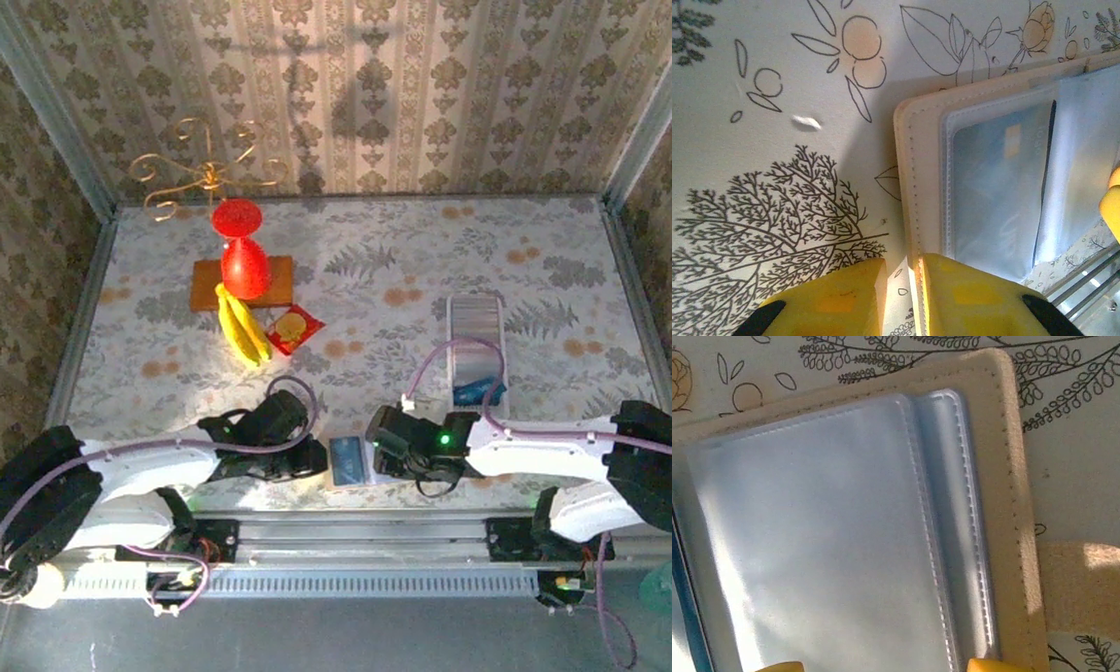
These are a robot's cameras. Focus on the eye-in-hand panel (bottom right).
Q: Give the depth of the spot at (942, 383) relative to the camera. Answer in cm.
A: 9.1 centimetres.
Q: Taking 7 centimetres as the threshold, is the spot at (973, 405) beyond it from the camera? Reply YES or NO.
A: YES.
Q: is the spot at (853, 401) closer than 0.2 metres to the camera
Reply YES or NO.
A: YES.
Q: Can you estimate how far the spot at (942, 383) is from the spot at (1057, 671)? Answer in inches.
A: 2.8 inches.
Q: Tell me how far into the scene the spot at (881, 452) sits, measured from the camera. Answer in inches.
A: 3.7 inches.
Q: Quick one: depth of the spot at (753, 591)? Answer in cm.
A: 10.6 centimetres.
